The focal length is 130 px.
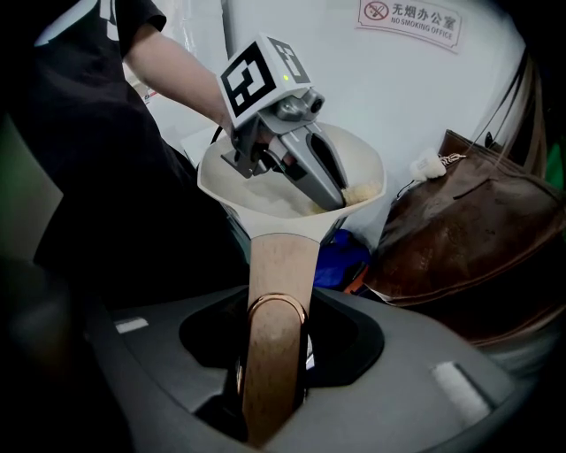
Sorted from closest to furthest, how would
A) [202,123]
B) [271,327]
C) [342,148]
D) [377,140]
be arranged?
[271,327], [342,148], [377,140], [202,123]

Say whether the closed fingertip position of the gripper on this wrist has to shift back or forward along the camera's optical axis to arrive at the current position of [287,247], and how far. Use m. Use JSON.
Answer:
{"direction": "back", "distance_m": 0.024}

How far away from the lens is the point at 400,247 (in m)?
0.177

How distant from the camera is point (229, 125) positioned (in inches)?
5.53

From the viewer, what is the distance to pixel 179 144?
19.82 inches

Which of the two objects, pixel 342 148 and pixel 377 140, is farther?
pixel 377 140

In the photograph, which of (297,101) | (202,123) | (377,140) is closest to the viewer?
(297,101)

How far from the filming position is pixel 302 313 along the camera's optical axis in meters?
0.071

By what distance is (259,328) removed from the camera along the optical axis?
67mm

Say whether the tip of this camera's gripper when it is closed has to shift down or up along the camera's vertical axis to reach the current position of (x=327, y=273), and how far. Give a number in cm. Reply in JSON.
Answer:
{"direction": "down", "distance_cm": 17.6}

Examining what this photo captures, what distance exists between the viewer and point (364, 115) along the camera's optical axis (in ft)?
0.953

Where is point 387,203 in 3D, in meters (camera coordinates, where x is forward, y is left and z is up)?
(0.395, -0.366, 0.071)

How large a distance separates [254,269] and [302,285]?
31mm

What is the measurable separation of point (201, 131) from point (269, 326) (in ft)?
2.606

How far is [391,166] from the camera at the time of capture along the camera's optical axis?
1.059 feet

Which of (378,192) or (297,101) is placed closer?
(297,101)

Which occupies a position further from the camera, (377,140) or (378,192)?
(377,140)

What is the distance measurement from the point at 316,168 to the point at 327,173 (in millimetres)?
18

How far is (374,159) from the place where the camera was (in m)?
0.198

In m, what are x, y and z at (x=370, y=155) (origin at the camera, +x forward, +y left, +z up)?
(0.209, -0.164, 0.130)

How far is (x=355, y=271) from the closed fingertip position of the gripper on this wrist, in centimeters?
61.4

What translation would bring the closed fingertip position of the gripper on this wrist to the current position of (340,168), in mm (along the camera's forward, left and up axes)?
(56, -84, 127)

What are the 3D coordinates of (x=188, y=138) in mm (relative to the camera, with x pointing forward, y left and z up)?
(496, 455, 413)

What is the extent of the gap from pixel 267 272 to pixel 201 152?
0.578 meters

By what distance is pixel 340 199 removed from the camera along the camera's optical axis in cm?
14.3

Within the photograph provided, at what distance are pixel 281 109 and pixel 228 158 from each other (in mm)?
118

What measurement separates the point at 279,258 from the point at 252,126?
116 millimetres
